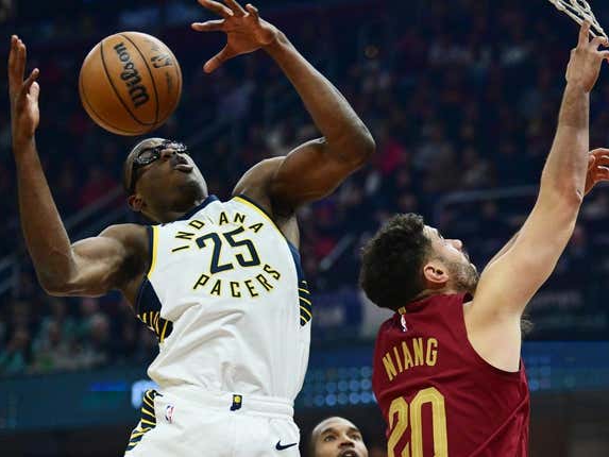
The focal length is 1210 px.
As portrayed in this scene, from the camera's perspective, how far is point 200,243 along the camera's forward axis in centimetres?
408

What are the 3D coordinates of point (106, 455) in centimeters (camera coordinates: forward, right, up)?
(1139, -186, -213)

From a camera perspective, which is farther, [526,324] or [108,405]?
[108,405]

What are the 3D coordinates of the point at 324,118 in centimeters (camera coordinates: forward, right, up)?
(410, 7, 37)

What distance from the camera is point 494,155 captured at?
42.8ft

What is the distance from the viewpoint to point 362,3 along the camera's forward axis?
16764mm

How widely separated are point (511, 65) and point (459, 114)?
3.07 ft

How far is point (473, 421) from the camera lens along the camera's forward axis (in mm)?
3489

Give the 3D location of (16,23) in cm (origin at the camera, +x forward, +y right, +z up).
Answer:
(1852, -440, 312)

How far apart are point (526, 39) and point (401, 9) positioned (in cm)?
251

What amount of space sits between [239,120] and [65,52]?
3.72 metres

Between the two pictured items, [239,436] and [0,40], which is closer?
[239,436]

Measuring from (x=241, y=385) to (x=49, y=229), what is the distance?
2.57 ft

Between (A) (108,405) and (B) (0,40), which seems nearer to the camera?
(A) (108,405)

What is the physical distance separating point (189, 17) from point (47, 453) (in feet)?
26.6

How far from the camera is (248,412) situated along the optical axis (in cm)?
386

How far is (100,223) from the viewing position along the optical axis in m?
14.6

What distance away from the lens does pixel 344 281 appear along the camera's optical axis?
1180 centimetres

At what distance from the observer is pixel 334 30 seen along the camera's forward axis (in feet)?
55.1

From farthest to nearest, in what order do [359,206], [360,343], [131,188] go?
[359,206]
[360,343]
[131,188]

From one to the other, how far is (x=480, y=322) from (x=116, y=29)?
1494 cm

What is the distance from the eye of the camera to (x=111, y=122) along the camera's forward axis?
14.7 ft

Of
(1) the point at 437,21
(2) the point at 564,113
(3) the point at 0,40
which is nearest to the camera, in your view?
(2) the point at 564,113
